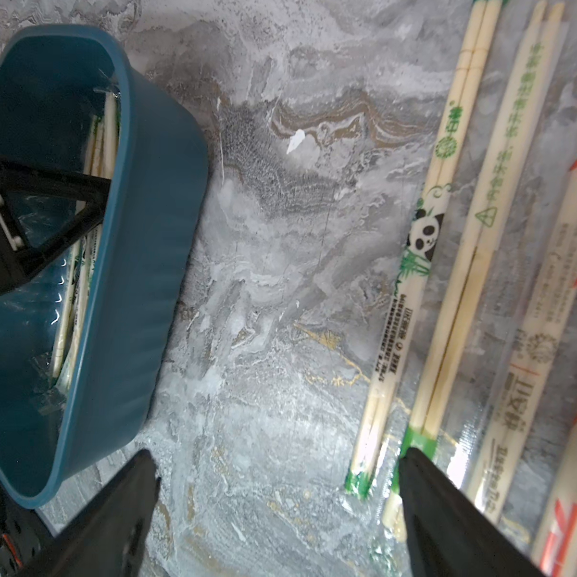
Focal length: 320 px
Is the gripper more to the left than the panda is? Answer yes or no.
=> Yes.
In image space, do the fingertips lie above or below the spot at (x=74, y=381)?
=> The fingertips appear below the spot at (x=74, y=381) in the photo.
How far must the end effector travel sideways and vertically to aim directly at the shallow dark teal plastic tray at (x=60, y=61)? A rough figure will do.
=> I'd say 6 inches to the left and 5 inches up.
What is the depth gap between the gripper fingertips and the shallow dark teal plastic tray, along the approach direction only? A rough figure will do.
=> 7 inches forward.
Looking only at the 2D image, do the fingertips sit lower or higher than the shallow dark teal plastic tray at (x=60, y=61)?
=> In the 2D image, the fingertips appear lower than the shallow dark teal plastic tray at (x=60, y=61).
